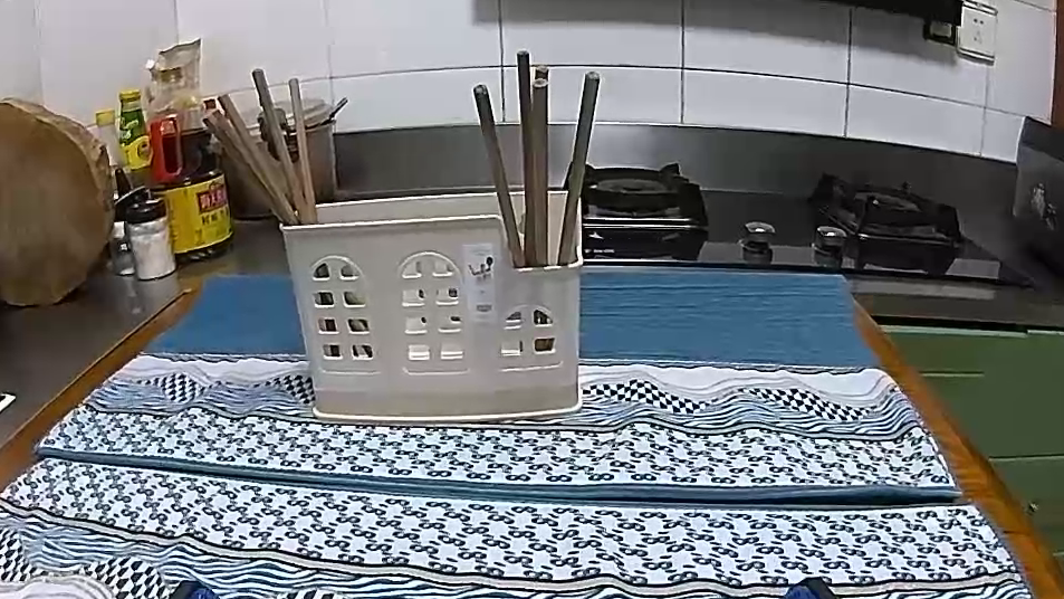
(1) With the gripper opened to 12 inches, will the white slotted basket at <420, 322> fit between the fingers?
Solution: Yes
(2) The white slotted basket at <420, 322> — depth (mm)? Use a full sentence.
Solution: The distance between the lens and the white slotted basket at <420, 322> is 445 millimetres.
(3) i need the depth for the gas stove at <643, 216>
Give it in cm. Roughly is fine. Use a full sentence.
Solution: The z-distance from the camera to the gas stove at <643, 216> is 95 centimetres.
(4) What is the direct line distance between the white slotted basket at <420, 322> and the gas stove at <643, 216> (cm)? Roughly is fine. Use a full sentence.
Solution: The vector from the white slotted basket at <420, 322> to the gas stove at <643, 216> has a length of 61 centimetres.
